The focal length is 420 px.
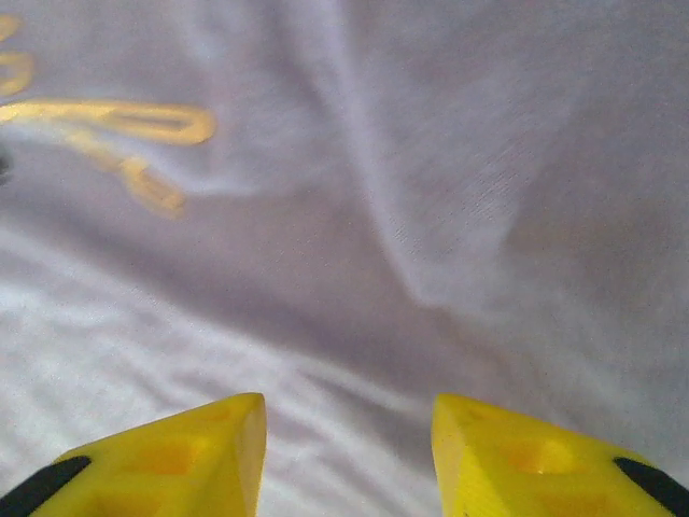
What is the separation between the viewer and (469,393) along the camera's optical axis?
119 mm

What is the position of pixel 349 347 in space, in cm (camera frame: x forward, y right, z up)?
(12.5, 0.0, -2.7)

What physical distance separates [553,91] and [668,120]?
0.020 metres

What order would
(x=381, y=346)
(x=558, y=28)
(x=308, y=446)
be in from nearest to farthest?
(x=558, y=28)
(x=381, y=346)
(x=308, y=446)

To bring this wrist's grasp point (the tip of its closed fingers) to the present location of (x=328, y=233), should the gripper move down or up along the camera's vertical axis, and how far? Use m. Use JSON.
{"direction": "up", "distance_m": 0.041}

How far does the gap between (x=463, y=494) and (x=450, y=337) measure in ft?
0.147

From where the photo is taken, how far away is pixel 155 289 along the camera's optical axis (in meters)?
0.138

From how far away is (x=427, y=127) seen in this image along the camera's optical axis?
8.7 centimetres

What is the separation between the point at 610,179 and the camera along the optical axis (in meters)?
0.081

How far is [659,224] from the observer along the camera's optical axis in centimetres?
8.3

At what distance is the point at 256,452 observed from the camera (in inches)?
3.38

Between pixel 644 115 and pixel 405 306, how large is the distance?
65 mm

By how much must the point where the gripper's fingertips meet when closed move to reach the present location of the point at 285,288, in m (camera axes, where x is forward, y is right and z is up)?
(0.027, -0.018, 0.026)

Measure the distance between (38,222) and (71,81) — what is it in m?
0.056

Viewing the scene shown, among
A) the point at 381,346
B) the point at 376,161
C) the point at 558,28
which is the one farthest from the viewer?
the point at 381,346

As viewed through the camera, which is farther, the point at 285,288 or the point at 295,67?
the point at 285,288

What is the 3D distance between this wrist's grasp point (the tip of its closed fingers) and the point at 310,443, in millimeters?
71

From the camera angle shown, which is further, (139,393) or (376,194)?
(139,393)

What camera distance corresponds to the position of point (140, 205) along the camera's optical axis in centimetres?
12.1

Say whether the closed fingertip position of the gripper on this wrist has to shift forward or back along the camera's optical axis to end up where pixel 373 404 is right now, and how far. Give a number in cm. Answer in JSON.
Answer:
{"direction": "forward", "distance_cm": 4.1}

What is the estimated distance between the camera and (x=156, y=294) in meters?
0.139

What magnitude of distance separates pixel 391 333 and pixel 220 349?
0.062 metres

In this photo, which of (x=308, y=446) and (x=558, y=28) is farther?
(x=308, y=446)

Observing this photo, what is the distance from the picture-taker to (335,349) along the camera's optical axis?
127 mm

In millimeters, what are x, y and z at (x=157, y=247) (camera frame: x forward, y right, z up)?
(128, -58, 2)

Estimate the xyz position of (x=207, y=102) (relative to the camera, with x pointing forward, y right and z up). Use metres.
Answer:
(0.099, -0.034, 0.036)

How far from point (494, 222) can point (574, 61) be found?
0.034 metres
